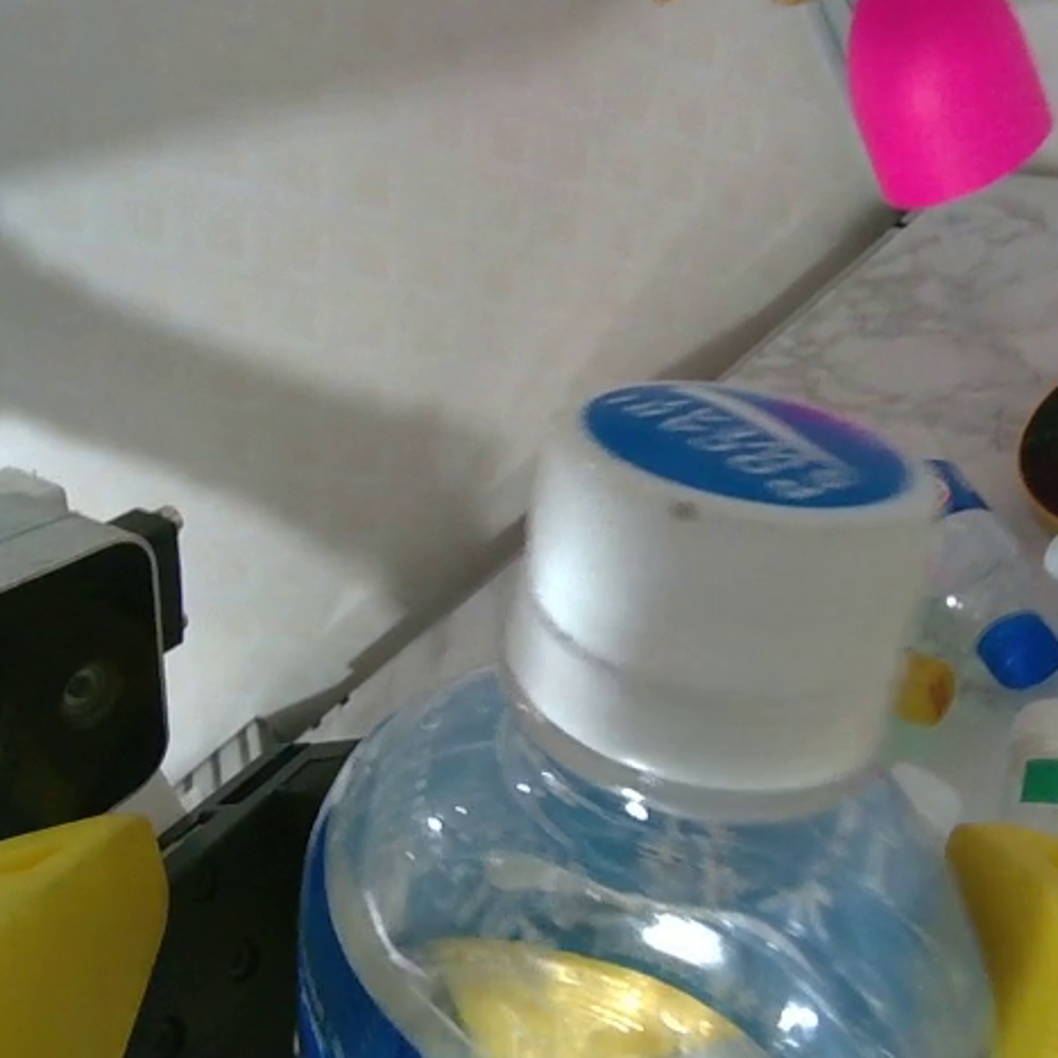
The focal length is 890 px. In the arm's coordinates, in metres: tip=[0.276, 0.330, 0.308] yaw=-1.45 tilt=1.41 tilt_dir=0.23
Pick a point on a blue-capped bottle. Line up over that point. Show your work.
Blue-capped bottle: at (640, 843)
Spot straight below the gripper: below the picture
Error right in the picture ≈ 0.014 m
Error up in the picture ≈ -0.008 m (measured parallel to the ground, though from here the point appears above the landing spot)
Picture right, in the arm's axes = (cos(yaw), sin(yaw)) = (cos(-1.45), sin(-1.45)) = (0.121, -0.993)
Picture up, in the arm's axes = (-sin(yaw), cos(yaw)) = (0.993, 0.121)
Move = error right * picture right + error up * picture up = 0.014 * (0.121, -0.993) + (-0.008) * (0.993, 0.121) = (-0.006, -0.015) m
Target = tip + move = (0.276, 0.330) + (-0.006, -0.015) = (0.270, 0.315) m
Length of the move = sqrt((-0.006)^2 + (-0.015)^2) = 0.016 m
Already lined up (within 0.02 m)? 0.016 < 0.02, so yes
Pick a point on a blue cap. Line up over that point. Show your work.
Blue cap: at (1022, 651)
Spot straight below the gripper: below the picture
Error right in the picture ≈ 0.073 m
Error up in the picture ≈ 0.217 m
Picture right, in the arm's axes = (cos(yaw), sin(yaw)) = (cos(-1.45), sin(-1.45)) = (0.121, -0.993)
Picture up, in the arm's axes = (-sin(yaw), cos(yaw)) = (0.993, 0.121)
Move = error right * picture right + error up * picture up = 0.073 * (0.121, -0.993) + 0.217 * (0.993, 0.121) = (0.224, -0.046) m
Target = tip + move = (0.276, 0.330) + (0.224, -0.046) = (0.500, 0.284) m
Length of the move = sqrt(0.224^2 + (-0.046)^2) = 0.229 m
Already lined up (within 0.02 m)? 0.229 >= 0.02, so no
